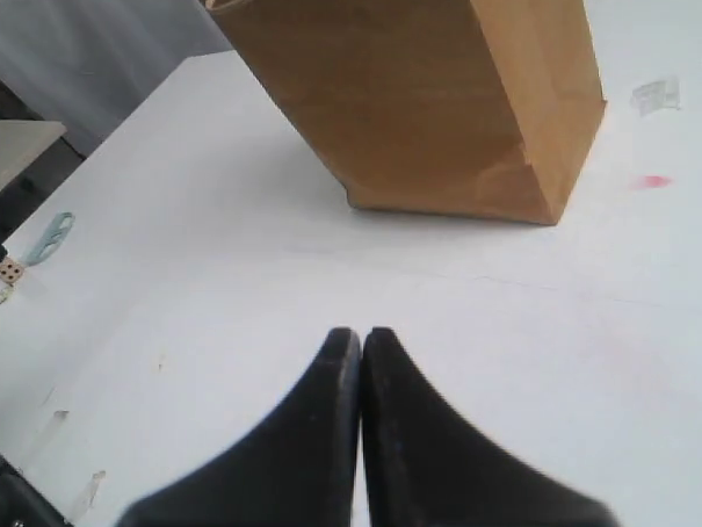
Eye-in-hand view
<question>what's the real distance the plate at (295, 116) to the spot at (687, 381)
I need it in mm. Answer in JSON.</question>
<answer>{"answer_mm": null}</answer>
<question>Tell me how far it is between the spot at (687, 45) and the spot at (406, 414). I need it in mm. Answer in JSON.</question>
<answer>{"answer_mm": 546}</answer>
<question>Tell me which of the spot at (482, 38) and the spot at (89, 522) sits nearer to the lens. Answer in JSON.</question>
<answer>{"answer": "spot at (482, 38)"}</answer>
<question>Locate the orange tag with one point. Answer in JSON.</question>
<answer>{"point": null}</answer>
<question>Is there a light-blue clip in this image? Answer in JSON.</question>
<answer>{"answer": true}</answer>
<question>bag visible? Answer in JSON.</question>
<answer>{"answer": true}</answer>
